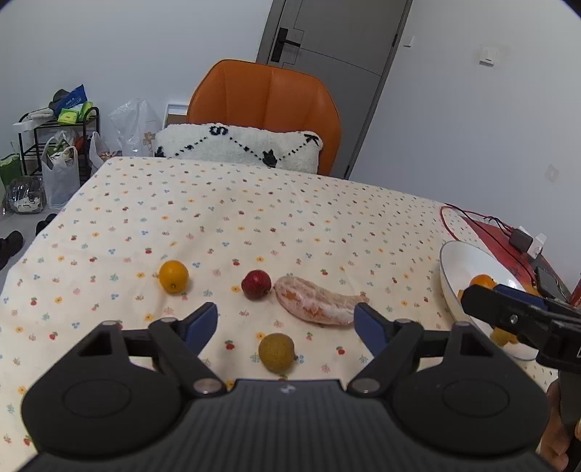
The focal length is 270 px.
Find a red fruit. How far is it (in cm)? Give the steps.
Position in the image: (256, 284)
Endpoints: (245, 296), (267, 274)
Size in the image = √((267 − 245)² + (296 − 274)²) = 31 px
True size ≈ 2.6 cm
Distance from the camera = focal length × true size ÷ size in the image = 270 × 2.6 ÷ 31 = 22.6 cm
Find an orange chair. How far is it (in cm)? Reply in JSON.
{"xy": [265, 109], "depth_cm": 78.1}
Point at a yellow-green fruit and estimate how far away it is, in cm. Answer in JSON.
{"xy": [276, 352], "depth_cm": 17.0}
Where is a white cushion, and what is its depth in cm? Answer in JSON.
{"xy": [236, 144], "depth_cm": 66.1}
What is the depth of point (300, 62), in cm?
142.4
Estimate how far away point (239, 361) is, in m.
0.176
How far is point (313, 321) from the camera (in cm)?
21.3
